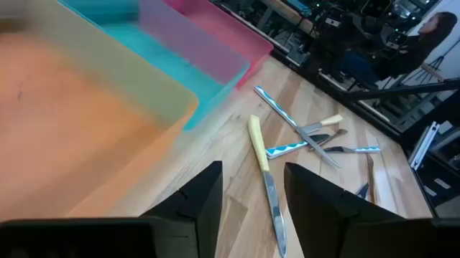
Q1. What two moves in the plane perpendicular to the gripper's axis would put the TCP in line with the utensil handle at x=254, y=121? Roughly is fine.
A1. right: 0.02 metres, down: 0.06 metres

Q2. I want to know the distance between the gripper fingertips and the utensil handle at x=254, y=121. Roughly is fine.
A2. 0.27 metres

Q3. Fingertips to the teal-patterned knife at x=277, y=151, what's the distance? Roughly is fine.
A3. 0.25 metres

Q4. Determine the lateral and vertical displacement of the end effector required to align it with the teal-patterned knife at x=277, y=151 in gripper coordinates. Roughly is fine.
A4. right: 0.06 metres, down: 0.10 metres

